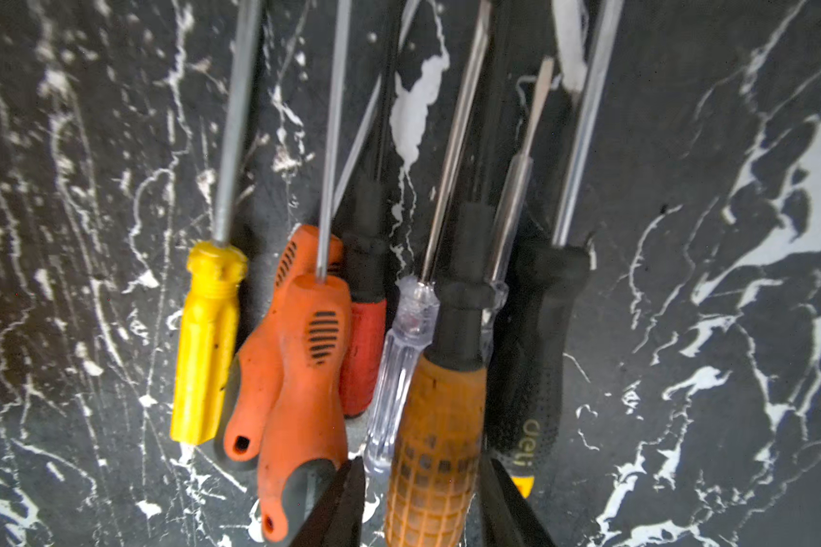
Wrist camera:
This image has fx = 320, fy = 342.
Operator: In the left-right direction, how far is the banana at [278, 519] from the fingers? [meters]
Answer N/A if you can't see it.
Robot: N/A
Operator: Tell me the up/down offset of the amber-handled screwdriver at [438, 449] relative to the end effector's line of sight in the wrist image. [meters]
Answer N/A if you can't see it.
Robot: 0.012 m up.
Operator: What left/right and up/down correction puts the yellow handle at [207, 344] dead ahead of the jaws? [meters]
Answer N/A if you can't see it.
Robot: 0.070 m left, 0.027 m up.
